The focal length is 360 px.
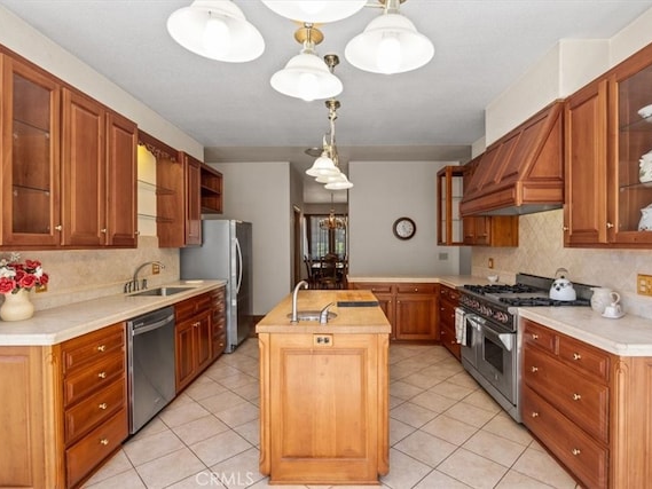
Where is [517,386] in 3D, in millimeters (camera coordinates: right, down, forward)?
(1414, 1049, 2621)

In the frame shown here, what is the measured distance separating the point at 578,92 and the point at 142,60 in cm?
301

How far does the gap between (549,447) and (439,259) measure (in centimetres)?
375

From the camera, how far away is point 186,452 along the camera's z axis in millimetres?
2393

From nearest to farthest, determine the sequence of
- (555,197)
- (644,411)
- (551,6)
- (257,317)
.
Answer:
(644,411) < (551,6) < (555,197) < (257,317)

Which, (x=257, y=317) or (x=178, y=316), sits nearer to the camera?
(x=178, y=316)

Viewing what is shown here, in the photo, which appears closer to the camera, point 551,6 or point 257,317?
point 551,6

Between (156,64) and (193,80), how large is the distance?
307 mm

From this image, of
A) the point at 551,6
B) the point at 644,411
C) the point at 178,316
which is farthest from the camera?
the point at 178,316

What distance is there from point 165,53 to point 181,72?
0.29 m

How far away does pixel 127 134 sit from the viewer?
9.51 ft

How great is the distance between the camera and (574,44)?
240 centimetres

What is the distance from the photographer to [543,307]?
8.20 feet

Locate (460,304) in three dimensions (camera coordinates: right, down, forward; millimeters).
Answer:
(1442, 641, 3830)

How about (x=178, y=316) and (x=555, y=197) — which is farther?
(x=178, y=316)

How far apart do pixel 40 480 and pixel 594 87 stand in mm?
3756

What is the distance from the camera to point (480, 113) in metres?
3.70

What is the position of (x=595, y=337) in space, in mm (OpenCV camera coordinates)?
(1367, 471, 1791)

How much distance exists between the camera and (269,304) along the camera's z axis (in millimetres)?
6161

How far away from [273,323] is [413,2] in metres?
1.95

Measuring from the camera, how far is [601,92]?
2.06 m

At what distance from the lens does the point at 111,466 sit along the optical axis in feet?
7.41

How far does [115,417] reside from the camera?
2.38 m
